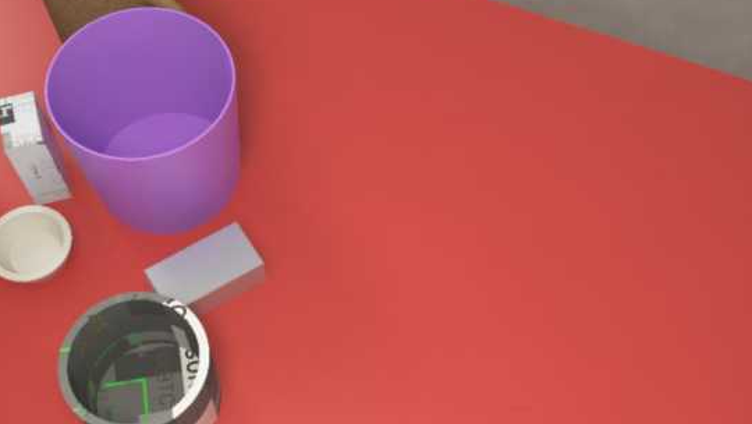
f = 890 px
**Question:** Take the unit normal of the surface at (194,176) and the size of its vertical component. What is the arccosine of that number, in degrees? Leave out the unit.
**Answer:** 86

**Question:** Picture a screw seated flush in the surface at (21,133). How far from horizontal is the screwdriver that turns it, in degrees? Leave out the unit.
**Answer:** 90

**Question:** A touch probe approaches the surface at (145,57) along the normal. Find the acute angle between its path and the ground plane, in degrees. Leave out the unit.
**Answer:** 4

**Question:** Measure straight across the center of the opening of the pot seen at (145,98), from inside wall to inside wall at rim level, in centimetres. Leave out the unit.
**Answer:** 10.8

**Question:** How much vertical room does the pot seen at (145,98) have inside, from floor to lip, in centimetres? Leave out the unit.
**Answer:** 9.5

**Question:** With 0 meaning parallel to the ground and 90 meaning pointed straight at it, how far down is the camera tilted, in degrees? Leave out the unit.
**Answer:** 60

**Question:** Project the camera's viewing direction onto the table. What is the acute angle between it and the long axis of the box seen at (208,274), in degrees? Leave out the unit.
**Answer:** 53

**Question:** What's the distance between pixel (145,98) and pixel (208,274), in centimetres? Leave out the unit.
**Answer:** 14.6

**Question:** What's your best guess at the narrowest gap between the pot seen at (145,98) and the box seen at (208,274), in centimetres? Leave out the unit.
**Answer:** 2.1

